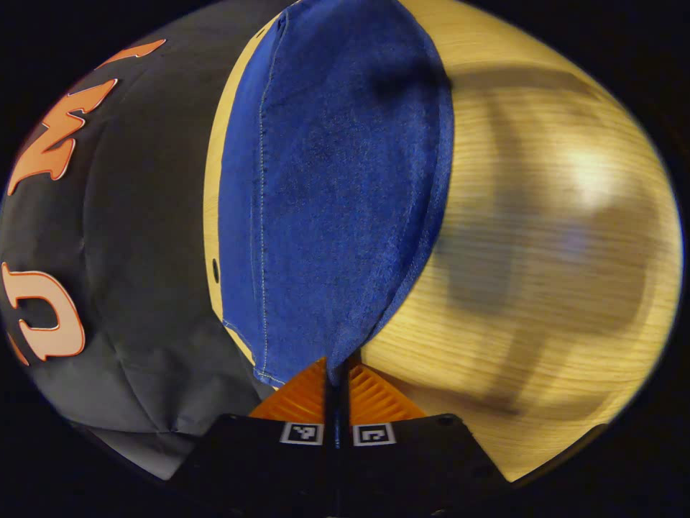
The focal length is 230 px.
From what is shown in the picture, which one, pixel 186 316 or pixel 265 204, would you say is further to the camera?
pixel 186 316

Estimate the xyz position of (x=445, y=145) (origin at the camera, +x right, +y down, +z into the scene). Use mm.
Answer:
(39, -50, 73)

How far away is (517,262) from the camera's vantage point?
6.5cm

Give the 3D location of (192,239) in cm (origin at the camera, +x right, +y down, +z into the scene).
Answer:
(-40.4, -6.2, 51.5)

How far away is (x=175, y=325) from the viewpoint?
48.4cm

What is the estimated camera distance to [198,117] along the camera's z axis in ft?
1.41

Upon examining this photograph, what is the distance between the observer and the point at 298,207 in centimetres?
14.0

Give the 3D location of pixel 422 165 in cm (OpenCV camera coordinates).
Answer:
(3.1, -4.2, 8.0)

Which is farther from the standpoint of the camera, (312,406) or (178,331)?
(178,331)

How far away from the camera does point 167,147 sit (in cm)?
39.7

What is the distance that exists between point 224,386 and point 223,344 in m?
0.15

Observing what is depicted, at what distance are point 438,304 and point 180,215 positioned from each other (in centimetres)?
62.5

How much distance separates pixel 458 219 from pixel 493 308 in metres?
0.04

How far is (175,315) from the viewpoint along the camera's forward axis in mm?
487

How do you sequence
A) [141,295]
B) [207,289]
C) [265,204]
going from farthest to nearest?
1. [207,289]
2. [141,295]
3. [265,204]

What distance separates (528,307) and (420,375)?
65 millimetres

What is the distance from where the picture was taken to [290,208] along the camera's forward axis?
0.14m

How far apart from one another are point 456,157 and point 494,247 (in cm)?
4.0

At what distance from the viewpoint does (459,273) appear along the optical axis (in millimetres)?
81

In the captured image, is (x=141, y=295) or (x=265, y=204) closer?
(x=265, y=204)

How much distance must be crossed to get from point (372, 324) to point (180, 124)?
2.309 feet

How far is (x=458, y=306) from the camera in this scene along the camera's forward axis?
0.08 meters

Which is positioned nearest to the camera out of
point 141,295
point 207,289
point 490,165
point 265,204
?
point 490,165
